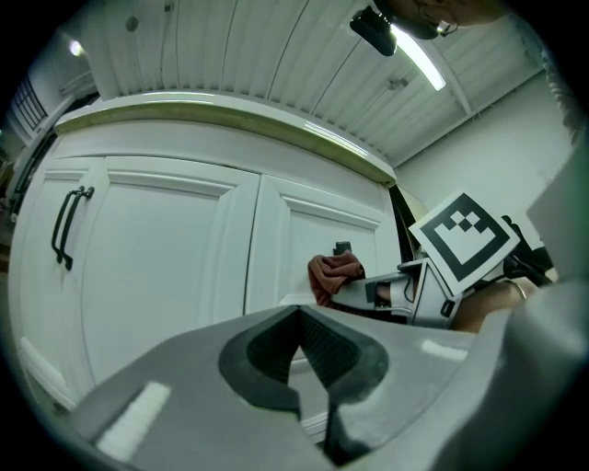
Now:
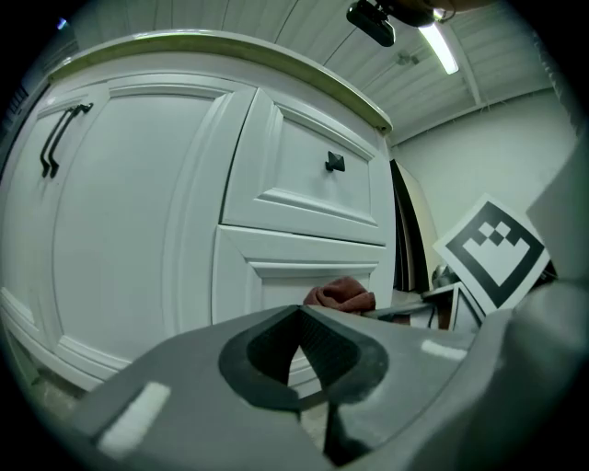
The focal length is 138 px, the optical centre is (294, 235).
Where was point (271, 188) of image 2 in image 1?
[284, 296]
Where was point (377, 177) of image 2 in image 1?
[383, 243]
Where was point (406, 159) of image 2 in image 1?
[407, 181]
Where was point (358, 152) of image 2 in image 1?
[364, 224]
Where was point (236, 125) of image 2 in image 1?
[246, 234]
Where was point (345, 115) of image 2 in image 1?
[349, 182]
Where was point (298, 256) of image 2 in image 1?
hidden
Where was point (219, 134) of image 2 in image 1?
[231, 248]
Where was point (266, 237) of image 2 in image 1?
hidden
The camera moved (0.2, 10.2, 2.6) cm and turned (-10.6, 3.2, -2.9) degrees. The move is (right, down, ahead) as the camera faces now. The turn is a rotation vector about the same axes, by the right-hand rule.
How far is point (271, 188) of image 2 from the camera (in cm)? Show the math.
Match in image 1: (284, 296)
Lens distortion: small
Corrected for the turn = (284, 296) rotated by (10.6, -3.2, 2.9) degrees = (275, 267)
Disparity in y = 267 - 188 = 79 px
Pixels from centre = 267 - 235 = 32 px
Depth = (focal length · move down - pixels from centre · move ahead) / disparity = (138 · 10.2 - 32 · 2.6) / 79 = (1407.6 - 83.2) / 79 = 1324.4 / 79 = 16.8 cm
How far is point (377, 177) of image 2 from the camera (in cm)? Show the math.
Match in image 1: (383, 243)
Lens distortion: too large to triangulate
Estimated depth ≈ 26.3 cm
